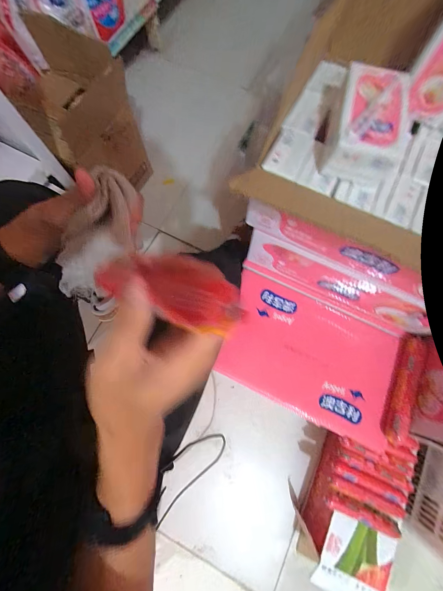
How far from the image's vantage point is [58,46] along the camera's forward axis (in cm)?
69.2

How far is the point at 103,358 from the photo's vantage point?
14.3 centimetres

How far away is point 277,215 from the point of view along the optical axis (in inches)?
12.78

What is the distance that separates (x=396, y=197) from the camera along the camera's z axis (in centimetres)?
25.8

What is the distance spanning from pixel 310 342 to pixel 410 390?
172 mm

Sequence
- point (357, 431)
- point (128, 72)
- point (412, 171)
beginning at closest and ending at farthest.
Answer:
point (412, 171)
point (357, 431)
point (128, 72)

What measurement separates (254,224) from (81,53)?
806 mm

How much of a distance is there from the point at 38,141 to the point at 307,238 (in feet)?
2.108

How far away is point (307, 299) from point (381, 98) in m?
0.314

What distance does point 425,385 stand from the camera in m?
0.386

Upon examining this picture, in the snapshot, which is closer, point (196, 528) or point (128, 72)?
point (196, 528)

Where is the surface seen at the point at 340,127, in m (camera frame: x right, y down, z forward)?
(0.116, -0.163, 0.233)

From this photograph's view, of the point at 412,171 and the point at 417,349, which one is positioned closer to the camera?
the point at 412,171

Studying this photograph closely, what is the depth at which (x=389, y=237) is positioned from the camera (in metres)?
0.266

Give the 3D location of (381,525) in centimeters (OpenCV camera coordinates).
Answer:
(36.2, 52.2, 54.2)

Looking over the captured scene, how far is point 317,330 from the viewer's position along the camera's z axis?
459 mm

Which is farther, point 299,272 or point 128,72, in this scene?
point 128,72

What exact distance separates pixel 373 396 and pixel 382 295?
0.182 meters

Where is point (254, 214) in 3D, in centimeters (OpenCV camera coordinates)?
(4.8, -11.7, 34.7)

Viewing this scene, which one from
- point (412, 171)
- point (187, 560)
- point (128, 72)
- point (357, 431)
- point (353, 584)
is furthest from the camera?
point (128, 72)

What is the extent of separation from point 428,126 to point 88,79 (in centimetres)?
94.5

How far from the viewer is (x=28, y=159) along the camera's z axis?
2.168ft

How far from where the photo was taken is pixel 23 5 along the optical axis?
0.688m
